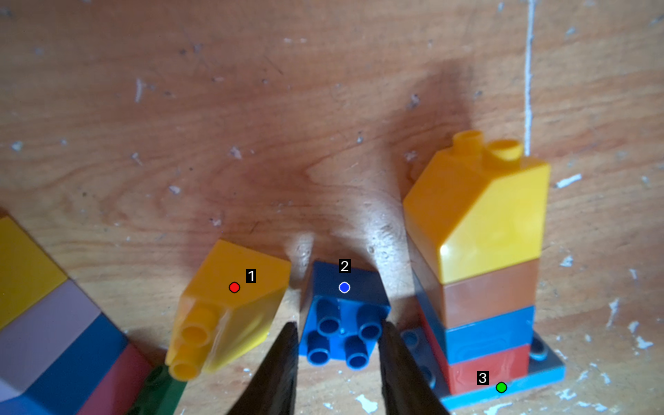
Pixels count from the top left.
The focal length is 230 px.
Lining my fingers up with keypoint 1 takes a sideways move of 1.3 inches to the left.
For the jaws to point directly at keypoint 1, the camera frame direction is up.
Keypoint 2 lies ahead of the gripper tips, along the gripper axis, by 0.2 inches.
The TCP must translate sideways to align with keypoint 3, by 2.7 inches to the right.
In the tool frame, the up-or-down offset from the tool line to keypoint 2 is 0.7 inches up.
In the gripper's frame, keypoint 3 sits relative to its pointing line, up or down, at 0.8 inches down.
